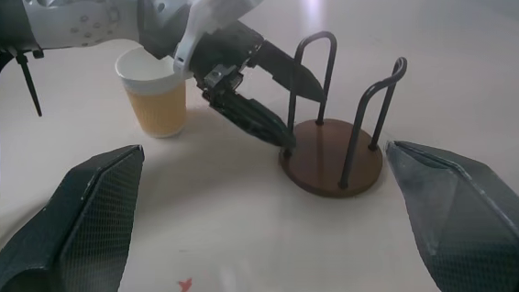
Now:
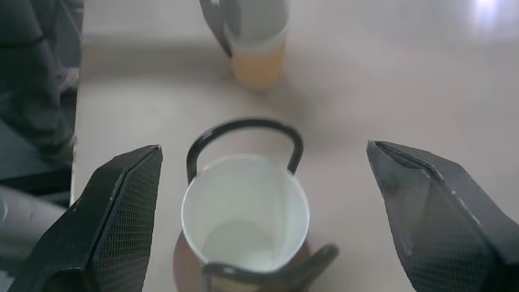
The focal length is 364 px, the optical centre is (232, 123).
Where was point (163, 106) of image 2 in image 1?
hidden
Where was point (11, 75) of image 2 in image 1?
out of view
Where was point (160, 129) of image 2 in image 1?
hidden
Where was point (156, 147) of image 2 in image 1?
on the gripper
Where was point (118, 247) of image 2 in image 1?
on the gripper
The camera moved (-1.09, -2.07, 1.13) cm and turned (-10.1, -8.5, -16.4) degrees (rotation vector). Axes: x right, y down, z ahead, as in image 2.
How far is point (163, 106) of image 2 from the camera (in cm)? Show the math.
Same point in image 1: hidden, so can't triangulate
Estimated depth ≈ 37.5 cm
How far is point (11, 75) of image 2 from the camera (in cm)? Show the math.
Same point in image 1: out of view, so can't triangulate
Estimated depth ≈ 83.0 cm
